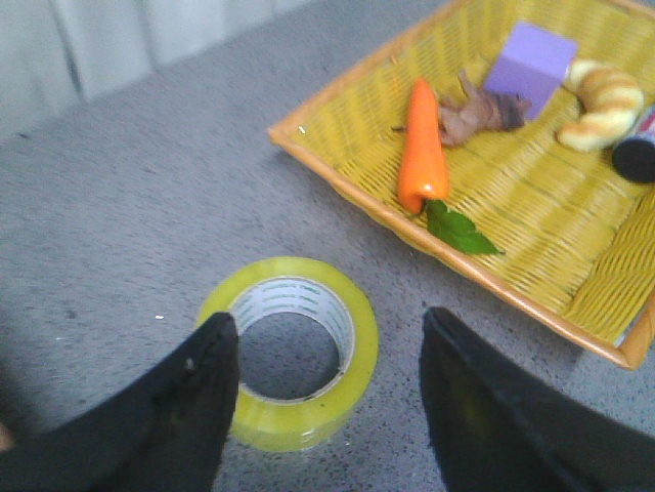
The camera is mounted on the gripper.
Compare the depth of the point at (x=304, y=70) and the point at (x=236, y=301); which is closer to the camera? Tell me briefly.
Going with the point at (x=236, y=301).
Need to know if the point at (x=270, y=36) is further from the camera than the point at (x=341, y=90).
yes
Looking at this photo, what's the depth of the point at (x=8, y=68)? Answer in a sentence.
The point at (x=8, y=68) sits about 39 cm away.
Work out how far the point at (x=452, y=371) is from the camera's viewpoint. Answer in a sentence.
The camera is 9 cm from the point at (x=452, y=371).
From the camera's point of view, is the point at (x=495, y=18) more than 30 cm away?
yes
